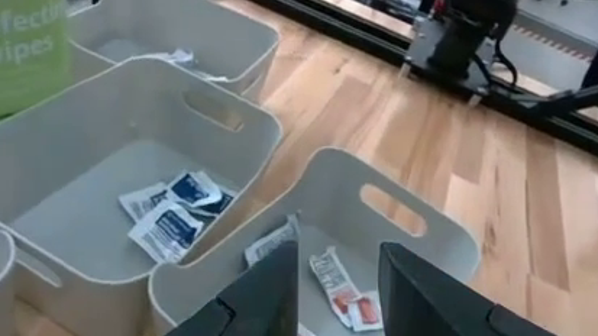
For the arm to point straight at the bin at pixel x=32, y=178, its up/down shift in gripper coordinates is 5.0 centimetres down.
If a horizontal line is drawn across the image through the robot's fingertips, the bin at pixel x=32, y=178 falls above it.
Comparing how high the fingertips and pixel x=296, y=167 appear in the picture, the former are lower.
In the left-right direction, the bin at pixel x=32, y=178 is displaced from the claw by 19.9 centimetres to the left.
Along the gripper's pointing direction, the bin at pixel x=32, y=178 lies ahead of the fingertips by 21.5 centimetres.
